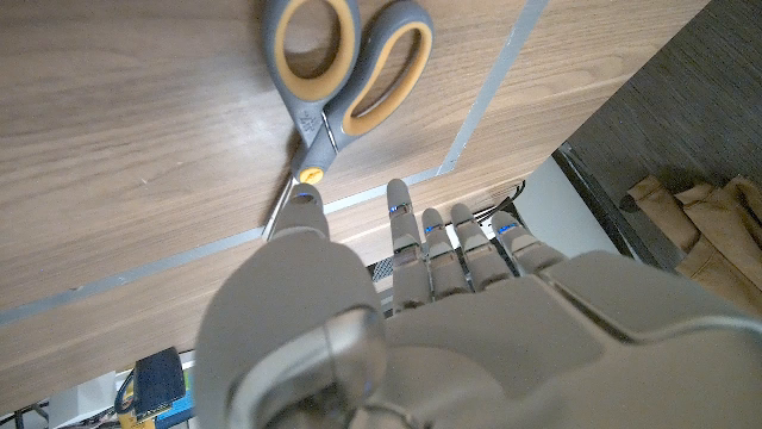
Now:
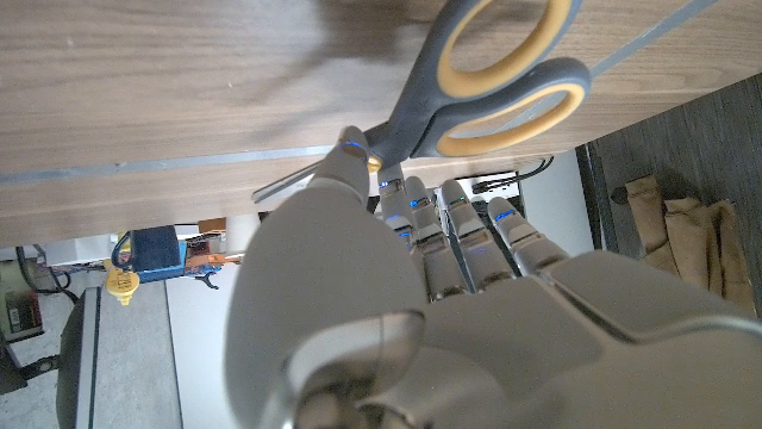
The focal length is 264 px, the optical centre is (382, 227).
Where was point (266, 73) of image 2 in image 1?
[171, 161]
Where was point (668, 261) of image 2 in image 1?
[713, 255]
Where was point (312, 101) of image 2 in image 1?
[233, 179]
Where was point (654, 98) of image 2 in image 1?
[575, 97]
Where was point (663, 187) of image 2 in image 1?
[667, 183]
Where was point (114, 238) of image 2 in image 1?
[117, 380]
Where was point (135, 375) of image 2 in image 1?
out of view
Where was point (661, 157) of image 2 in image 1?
[650, 157]
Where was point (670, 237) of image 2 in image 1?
[701, 229]
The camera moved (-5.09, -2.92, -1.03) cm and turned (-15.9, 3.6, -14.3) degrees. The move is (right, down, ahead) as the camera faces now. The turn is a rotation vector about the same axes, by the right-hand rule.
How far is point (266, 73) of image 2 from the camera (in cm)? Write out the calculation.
Same point in image 1: (171, 161)
Lens distortion: small, but non-square pixels can throw off triangulation
Depth ≈ 13.1 cm
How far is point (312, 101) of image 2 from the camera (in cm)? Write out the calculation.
Same point in image 1: (233, 179)
Lens distortion: small, but non-square pixels can throw off triangulation
Depth ≈ 16.3 cm
